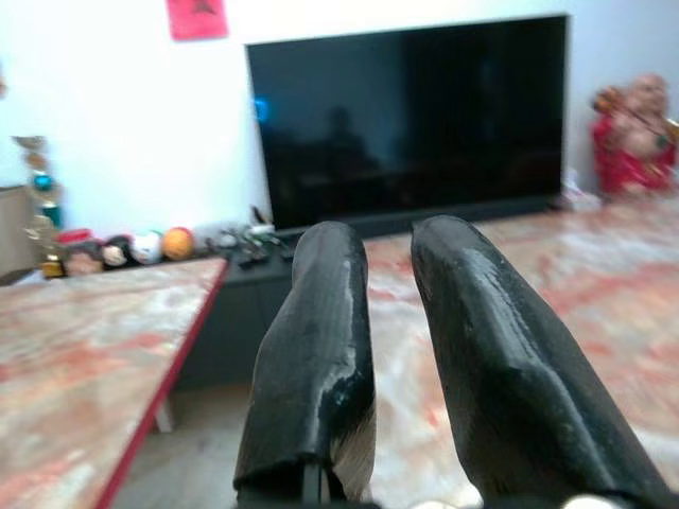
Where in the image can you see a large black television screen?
(408, 118)

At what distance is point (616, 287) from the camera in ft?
2.051

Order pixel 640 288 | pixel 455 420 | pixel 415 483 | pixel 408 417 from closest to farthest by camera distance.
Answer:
pixel 455 420 < pixel 415 483 < pixel 408 417 < pixel 640 288

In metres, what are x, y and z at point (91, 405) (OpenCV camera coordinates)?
(-0.264, 0.167, 0.454)

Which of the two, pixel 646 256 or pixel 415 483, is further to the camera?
pixel 646 256

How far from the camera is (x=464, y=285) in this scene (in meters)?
0.069

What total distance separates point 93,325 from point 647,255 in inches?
36.96

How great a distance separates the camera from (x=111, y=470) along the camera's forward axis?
36.1 centimetres

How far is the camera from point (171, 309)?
70.2cm

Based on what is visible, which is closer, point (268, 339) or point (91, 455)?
point (268, 339)

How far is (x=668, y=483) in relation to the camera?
299 mm

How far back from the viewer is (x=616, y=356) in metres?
0.454

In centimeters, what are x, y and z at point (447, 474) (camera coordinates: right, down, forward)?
(8.4, 17.2, 32.4)

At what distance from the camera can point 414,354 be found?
49.3 cm

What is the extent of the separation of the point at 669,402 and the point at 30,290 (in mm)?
1060

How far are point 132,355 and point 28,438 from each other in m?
0.153

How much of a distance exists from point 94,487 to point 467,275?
0.396 metres

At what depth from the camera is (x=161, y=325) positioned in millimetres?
641
